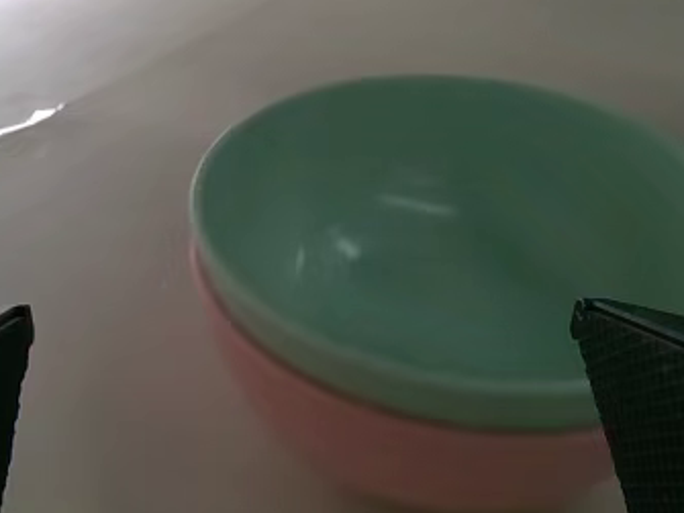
Where in the image do you see the pink bowl, and how far from the camera (in millimetres)?
=> (395, 450), 171 millimetres
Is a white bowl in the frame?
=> no
What's the camera depth reading for point (562, 272)?
=> 245 millimetres
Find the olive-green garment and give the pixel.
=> I can't see the olive-green garment here.
